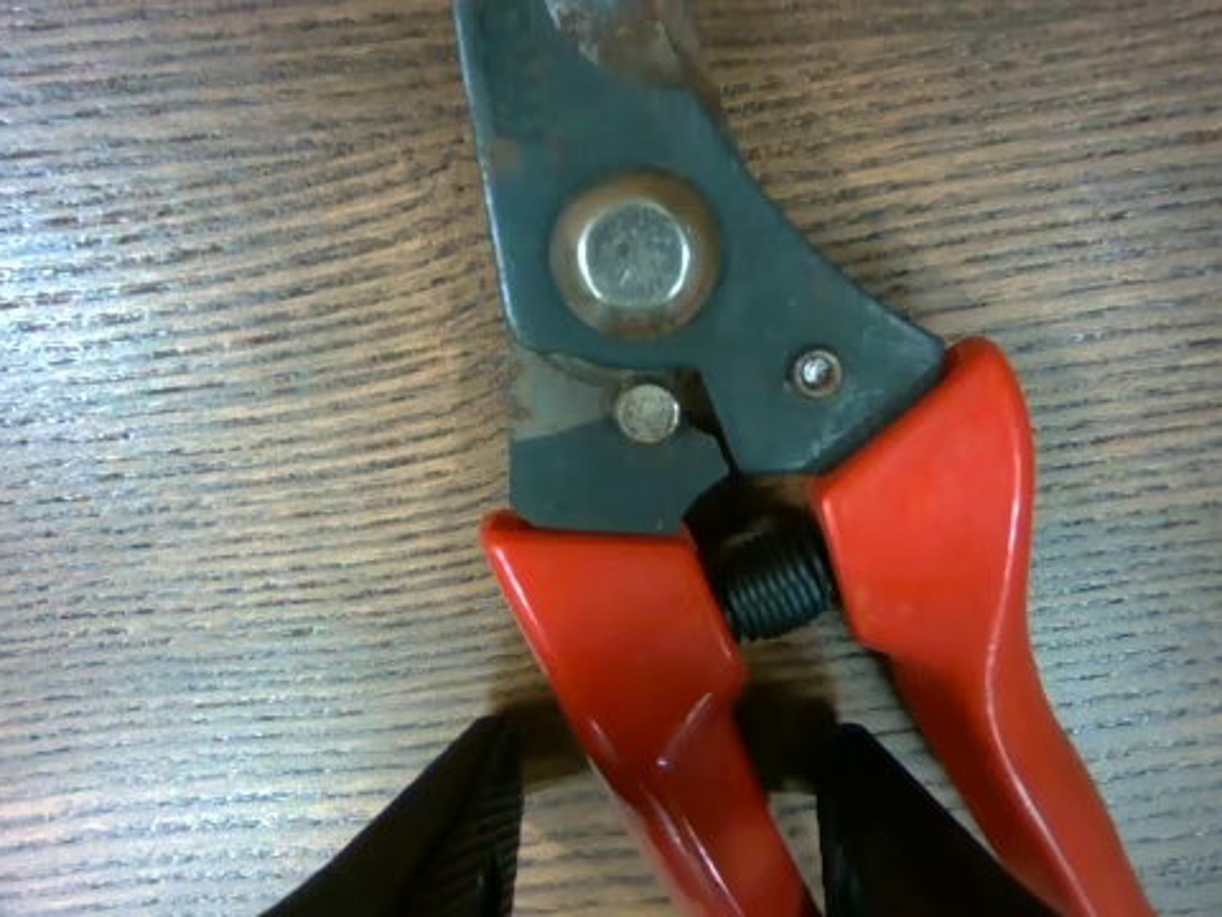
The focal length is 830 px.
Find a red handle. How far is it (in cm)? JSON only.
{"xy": [619, 620], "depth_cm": 7.8}
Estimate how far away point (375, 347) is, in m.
0.084
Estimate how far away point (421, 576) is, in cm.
9.2
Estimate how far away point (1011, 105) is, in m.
0.080
